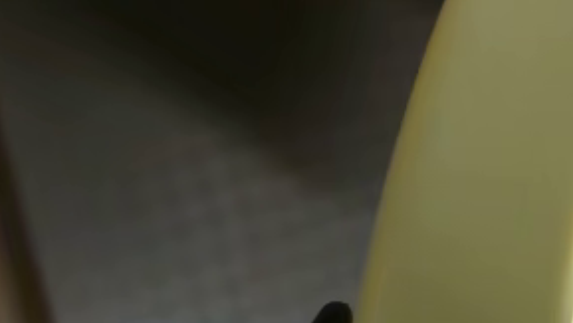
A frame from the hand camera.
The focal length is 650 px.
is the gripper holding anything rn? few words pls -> Can't tell from this view
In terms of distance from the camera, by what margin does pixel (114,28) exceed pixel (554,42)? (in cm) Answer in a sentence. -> From the camera, pixel (114,28) is more distant than pixel (554,42) by 28.4 cm.
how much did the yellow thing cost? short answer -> Can't tell from a photo
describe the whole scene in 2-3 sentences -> A smooth, pale yellow object with a curved edge fills the right side of the view. Behind it is a blurry grey surface with a faint grid-like texture, falling into dark shadow toward the top. There's a small black shape at the bottom edge and a brownish strip along the left.
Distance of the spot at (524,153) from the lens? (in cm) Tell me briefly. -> The spot at (524,153) is at a depth of 6.4 cm.
